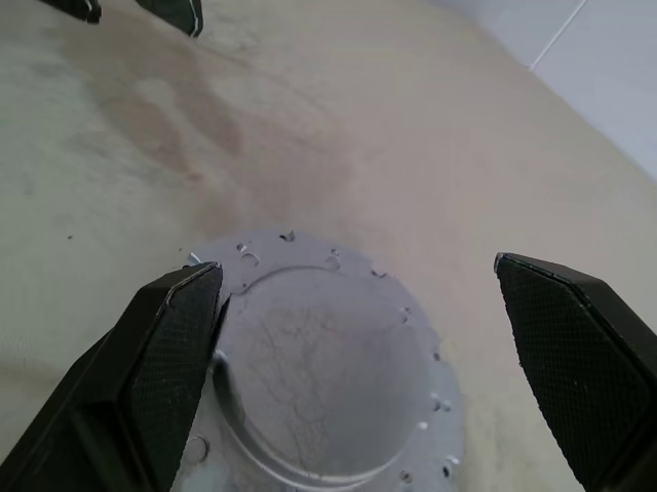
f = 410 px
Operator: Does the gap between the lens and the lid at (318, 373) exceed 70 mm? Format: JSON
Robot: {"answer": true}
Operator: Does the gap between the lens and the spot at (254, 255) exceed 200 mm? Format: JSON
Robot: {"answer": false}
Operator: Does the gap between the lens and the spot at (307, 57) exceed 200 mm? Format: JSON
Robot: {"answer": true}
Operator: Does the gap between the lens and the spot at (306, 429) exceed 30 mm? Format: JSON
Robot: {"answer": true}
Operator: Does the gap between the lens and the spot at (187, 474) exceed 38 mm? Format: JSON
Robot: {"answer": true}
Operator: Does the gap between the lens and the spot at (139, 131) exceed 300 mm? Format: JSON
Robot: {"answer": false}
